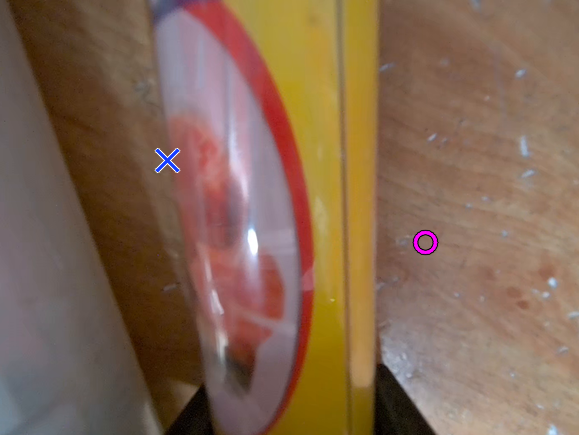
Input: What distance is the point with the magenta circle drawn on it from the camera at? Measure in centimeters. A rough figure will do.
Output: 8 cm
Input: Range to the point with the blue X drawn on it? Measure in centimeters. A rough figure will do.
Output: 8 cm
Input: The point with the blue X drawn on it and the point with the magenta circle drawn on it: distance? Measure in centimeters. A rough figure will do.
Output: 8 cm
